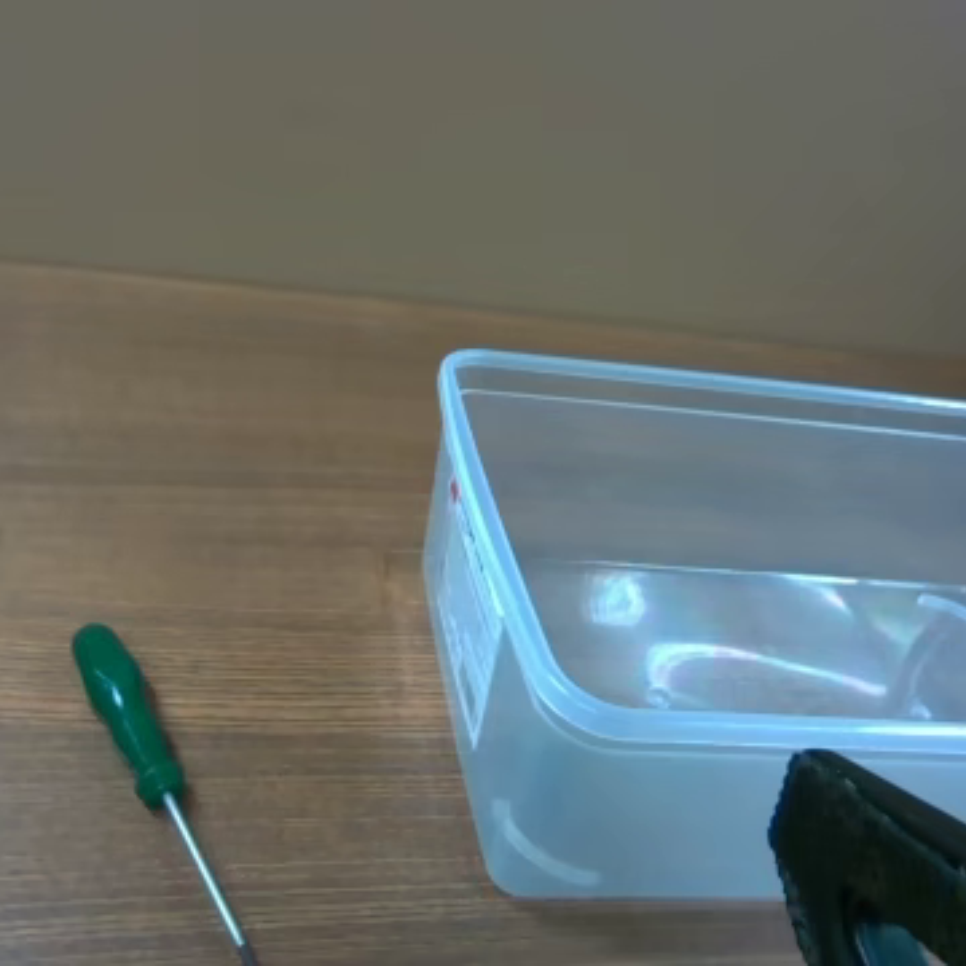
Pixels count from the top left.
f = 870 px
Q: lateral offset of the container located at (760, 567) from the end effector's fingertips. Reply in plain English.
Seen from the wrist camera, the container is offset from the fingertips by 7.0 inches right.

Is the green screwdriver positioned less than 3.8 inches from the arm's fingertips? Answer yes or no.
no

How far in front of the tool tip does the container sit along the tool axis, ignoring sideways offset? Reply in plain English.
Ignoring sideways offset, the container is ahead of the fingertips along the gripper's axis by 10.8 inches.

